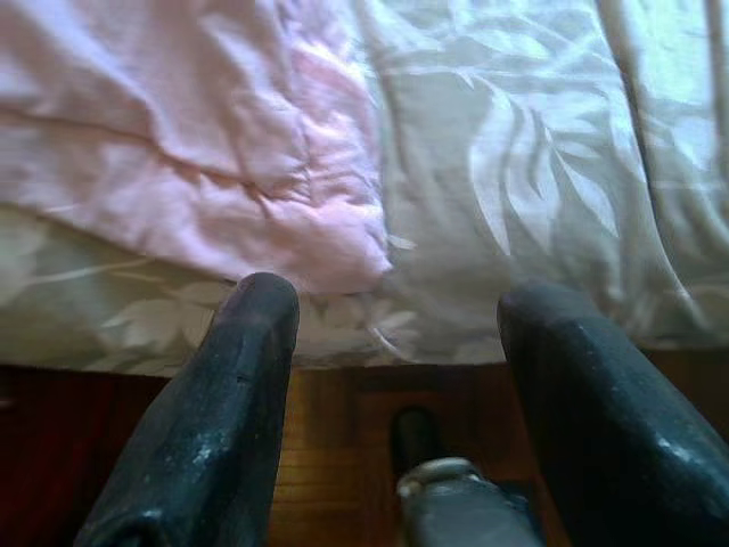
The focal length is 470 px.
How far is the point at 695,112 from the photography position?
24.7 centimetres

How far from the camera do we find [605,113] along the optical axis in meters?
0.249

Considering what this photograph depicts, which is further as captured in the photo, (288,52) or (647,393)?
(288,52)

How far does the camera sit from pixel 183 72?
0.225 m

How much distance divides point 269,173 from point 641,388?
7.76 inches

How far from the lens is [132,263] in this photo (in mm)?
256

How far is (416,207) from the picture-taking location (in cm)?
25.0

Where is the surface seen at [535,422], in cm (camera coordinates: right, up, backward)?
(3.2, -2.7, -8.4)

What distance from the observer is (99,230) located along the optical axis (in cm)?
24.5

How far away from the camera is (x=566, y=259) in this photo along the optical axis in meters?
0.254

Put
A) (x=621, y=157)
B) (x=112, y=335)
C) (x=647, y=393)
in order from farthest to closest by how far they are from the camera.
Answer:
(x=112, y=335), (x=621, y=157), (x=647, y=393)

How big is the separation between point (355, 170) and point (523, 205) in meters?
0.093

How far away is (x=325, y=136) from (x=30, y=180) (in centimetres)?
15.7

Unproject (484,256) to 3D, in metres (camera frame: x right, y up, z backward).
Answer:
(0.067, 0.009, -0.253)

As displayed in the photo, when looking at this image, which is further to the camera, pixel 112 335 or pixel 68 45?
pixel 112 335

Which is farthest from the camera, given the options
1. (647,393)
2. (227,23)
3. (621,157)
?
(621,157)

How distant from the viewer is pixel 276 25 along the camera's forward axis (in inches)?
8.54

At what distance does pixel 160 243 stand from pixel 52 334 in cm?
11.0

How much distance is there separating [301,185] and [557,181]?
0.138 metres

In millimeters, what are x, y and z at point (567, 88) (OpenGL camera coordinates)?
(113, 103, -251)

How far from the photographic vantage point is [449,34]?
256 mm

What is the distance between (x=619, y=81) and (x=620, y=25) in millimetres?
33

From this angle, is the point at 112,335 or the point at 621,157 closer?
the point at 621,157
